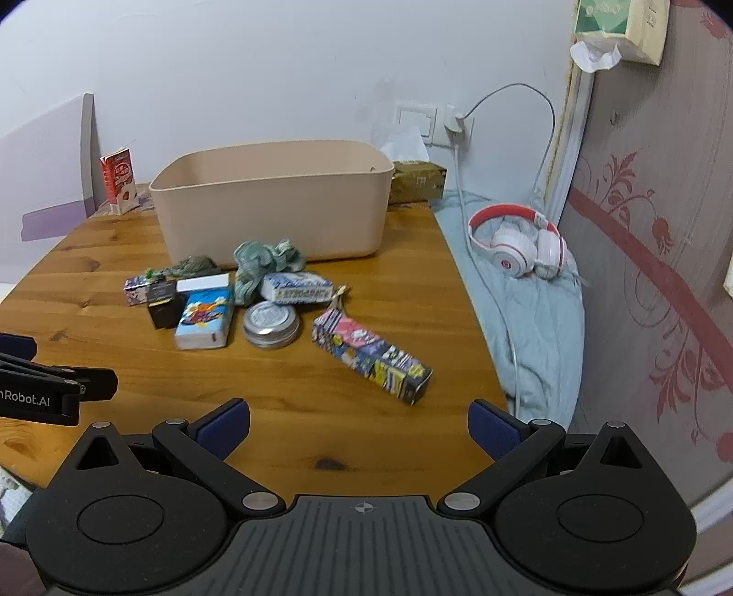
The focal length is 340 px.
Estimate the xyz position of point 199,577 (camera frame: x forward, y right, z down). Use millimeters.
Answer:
(35, -23, 37)

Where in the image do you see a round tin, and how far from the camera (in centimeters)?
(270, 323), 29.6 centimeters

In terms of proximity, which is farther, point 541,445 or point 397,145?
point 397,145

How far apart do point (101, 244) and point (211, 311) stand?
35.9 centimetres

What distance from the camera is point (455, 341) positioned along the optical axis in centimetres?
32.5

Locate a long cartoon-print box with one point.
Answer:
(371, 359)

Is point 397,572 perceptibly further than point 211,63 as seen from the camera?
No

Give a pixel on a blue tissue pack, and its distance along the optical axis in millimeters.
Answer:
(204, 315), 296 millimeters

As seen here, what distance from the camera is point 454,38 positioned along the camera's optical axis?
50.4 cm

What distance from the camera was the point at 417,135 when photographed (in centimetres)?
60.2

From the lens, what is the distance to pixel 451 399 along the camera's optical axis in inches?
10.72

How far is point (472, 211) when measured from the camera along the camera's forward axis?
641 mm

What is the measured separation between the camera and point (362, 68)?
0.561 m

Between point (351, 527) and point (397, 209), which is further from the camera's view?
point (397, 209)

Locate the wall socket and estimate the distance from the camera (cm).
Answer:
(454,123), 58.1 cm

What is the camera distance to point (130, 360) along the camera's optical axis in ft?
0.905

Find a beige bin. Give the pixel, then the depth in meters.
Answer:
(274, 206), 0.340 meters

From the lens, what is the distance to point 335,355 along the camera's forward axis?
0.298 metres

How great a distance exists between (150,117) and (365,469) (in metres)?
0.869

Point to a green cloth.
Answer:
(264,262)

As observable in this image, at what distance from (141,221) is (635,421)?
0.935 m

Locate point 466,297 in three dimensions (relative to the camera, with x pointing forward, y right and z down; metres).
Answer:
(0.382, 0.121, -0.029)

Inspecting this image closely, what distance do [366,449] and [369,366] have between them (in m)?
0.070
